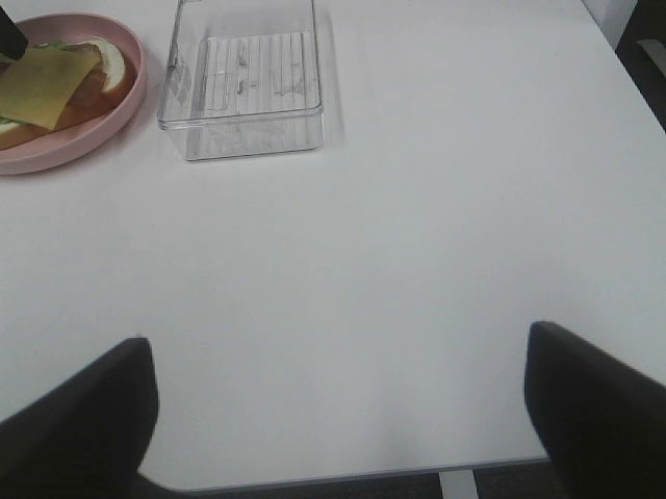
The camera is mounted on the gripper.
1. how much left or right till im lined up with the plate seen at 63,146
Left 0.214m.
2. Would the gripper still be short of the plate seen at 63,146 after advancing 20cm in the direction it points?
Yes.
